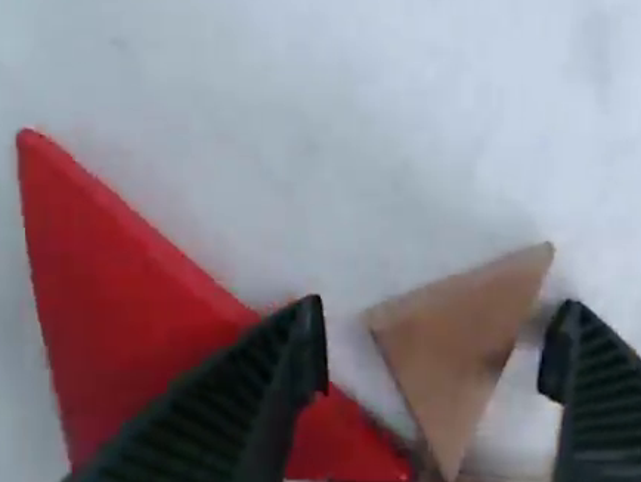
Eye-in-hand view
The camera depth at the red triangle at [120, 302] is 5.2 inches.
The estimated distance from the red triangle at [120, 302] to the tan triangle at [461, 333] is 2.6 inches.
Looking through the camera, the tan triangle at [461, 333] is about 4.8 inches away.
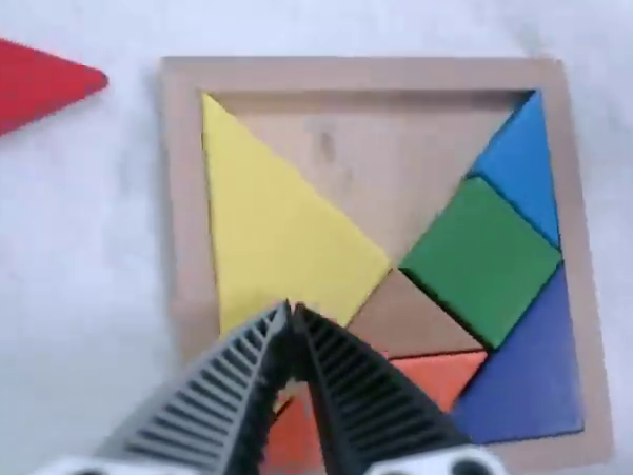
The camera depth at the yellow triangle at [273, 229] is 5.2 inches.
The estimated distance from the light blue triangle at [521, 165] to the green square at [481, 256] is 1.2 inches.
Looking through the camera, the tray at [178, 192] is about 5.2 inches away.
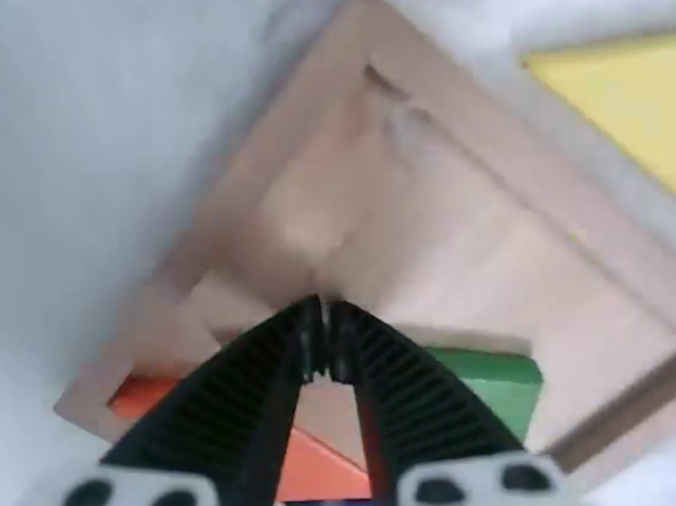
The camera depth at the wooden tray at [231, 202] is 4.1 inches.
The estimated distance from the spot at pixel [169, 131] to the wooden tray at [231, 202] is 0.7 inches.
Looking through the camera, the spot at pixel [246, 22] is about 3.7 inches away.
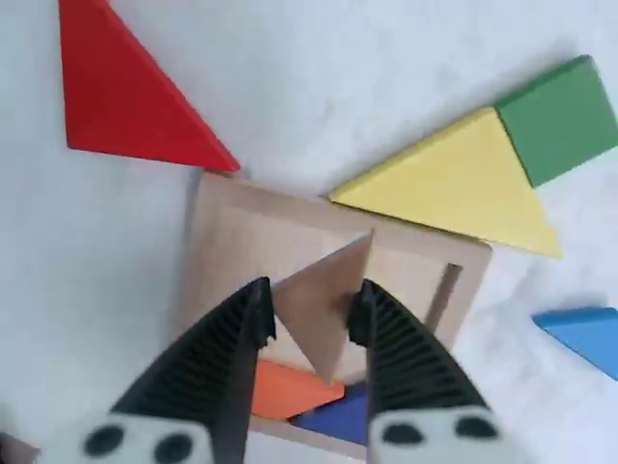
The camera depth at the spot at pixel [94, 219] is 7.2 inches.
The estimated distance from the spot at pixel [188, 323] to the spot at pixel [204, 149] is 3.1 inches.
Looking through the camera, the spot at pixel [129, 172] is about 6.9 inches away.
